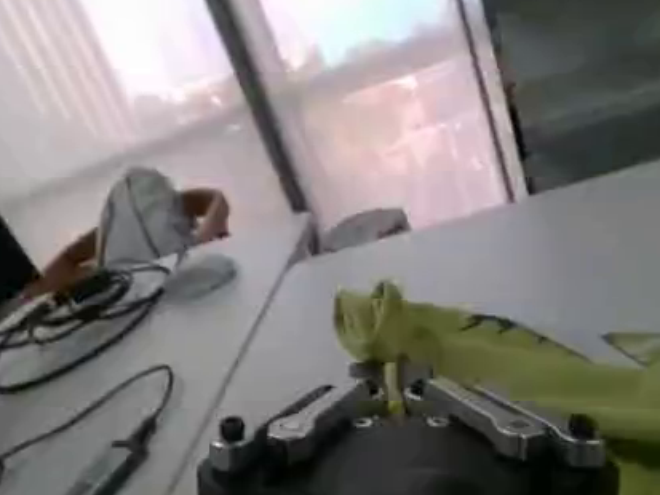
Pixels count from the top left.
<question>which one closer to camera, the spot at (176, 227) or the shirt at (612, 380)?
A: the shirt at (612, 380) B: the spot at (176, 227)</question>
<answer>A</answer>
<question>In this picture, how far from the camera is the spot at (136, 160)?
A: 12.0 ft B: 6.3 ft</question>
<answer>B</answer>
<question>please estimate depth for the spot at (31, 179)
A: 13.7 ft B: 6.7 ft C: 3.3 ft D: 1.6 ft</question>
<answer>B</answer>
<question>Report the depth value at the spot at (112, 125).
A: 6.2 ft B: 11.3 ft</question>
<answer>A</answer>
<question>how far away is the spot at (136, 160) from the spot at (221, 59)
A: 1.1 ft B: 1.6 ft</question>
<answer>B</answer>
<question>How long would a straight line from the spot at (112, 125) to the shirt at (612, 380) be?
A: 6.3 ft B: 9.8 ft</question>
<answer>A</answer>
